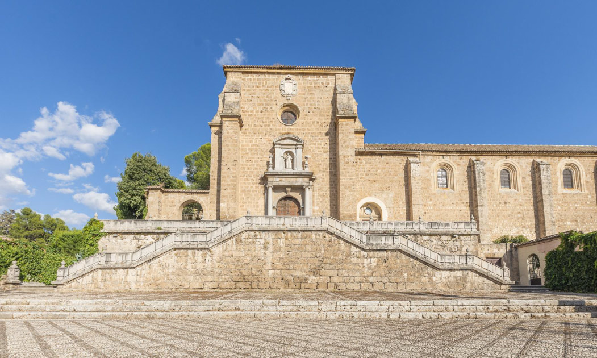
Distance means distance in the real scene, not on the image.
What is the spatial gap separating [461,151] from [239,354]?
2524 cm

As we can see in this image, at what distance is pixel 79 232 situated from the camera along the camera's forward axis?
19.2 metres

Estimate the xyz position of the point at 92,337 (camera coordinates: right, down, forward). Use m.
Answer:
(-3.82, 2.95, 6.35)

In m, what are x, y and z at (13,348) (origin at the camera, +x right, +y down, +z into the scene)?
(-4.70, 2.79, 5.64)

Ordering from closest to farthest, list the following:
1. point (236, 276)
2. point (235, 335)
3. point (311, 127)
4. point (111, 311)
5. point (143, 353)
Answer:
point (143, 353)
point (235, 335)
point (111, 311)
point (236, 276)
point (311, 127)

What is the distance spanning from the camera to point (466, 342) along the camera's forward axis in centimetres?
601

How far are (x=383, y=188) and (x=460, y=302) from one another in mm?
15295

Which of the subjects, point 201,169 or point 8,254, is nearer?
point 8,254

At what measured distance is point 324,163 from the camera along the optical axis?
957 inches

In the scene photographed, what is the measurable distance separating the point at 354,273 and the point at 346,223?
338 centimetres

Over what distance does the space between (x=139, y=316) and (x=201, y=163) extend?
36.7 meters

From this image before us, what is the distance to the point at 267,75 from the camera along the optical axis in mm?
25188

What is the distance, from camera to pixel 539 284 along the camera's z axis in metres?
20.2

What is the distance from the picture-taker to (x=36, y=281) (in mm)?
17547

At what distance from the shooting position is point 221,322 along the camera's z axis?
8305mm

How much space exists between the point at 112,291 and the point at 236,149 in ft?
37.4

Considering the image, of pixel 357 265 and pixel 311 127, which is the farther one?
pixel 311 127

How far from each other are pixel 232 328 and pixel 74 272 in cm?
1091

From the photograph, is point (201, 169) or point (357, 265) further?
point (201, 169)

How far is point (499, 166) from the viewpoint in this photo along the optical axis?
26.2 m

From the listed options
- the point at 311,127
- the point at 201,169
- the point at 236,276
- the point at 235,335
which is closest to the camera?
the point at 235,335

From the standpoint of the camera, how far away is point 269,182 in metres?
23.0

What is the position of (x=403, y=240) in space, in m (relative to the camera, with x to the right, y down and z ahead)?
(4.83, 2.85, 15.77)
